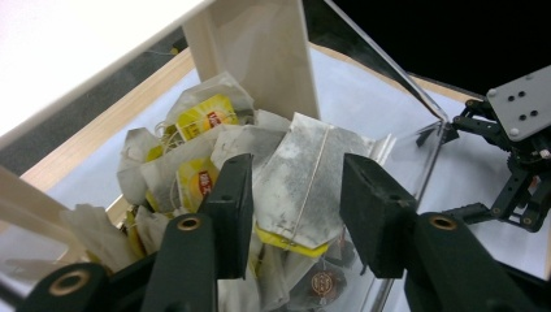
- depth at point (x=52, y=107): 6.4 centimetres
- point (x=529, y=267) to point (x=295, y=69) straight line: 30.4 centimetres
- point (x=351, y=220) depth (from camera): 9.2 centimetres
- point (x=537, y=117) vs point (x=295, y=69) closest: point (x=295, y=69)
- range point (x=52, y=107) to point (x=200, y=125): 8.6 centimetres
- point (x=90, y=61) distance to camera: 7.2 centimetres
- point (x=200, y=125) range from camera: 14.9 centimetres
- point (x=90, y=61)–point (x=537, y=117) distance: 29.1 centimetres
